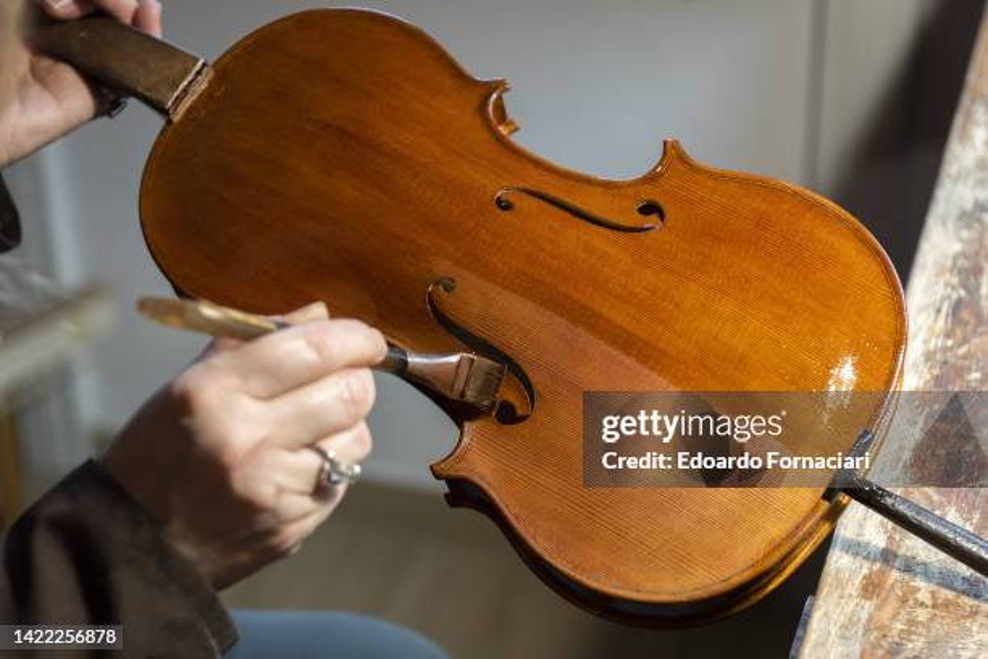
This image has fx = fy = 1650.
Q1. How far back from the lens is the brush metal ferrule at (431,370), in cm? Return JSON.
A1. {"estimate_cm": 71.7}

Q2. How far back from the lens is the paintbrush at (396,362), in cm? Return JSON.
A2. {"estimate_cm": 69.1}

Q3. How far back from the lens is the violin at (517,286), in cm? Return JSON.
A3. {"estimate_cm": 76.4}

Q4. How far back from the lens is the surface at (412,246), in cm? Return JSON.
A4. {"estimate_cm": 78.5}

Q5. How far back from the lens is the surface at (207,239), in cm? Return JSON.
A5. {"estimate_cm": 80.9}

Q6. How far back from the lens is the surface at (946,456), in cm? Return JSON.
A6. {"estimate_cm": 72.8}

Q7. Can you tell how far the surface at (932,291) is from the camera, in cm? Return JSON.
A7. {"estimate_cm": 82.9}

